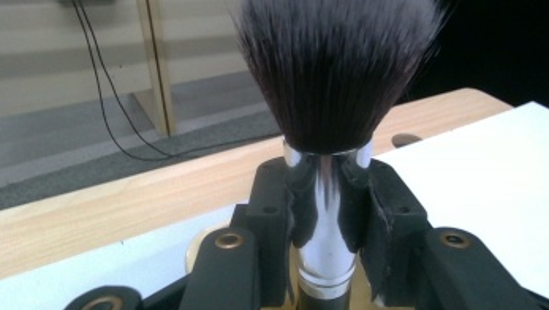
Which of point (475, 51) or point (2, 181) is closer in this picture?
point (475, 51)

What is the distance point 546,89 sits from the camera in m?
0.937

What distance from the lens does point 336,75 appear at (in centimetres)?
7.2

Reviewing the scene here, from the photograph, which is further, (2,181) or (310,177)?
(2,181)

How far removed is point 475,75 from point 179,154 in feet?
3.747

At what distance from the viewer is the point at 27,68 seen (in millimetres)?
1085

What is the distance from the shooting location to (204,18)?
4.293 feet

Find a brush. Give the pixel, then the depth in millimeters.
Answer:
(334, 76), 73 millimeters

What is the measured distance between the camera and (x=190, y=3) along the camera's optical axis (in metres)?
1.255

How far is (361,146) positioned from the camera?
0.083 metres

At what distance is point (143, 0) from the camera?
1160 millimetres

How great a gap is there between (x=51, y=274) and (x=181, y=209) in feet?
0.367

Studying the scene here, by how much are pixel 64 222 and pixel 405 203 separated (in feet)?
1.052

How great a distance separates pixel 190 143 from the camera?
148.7 cm

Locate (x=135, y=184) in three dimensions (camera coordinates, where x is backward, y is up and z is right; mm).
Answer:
(-352, -30, -140)

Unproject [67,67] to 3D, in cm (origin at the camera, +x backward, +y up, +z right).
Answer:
(-113.7, 28.2, -66.6)

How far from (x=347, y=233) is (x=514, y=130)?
46.7cm

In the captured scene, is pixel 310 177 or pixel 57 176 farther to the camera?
pixel 57 176
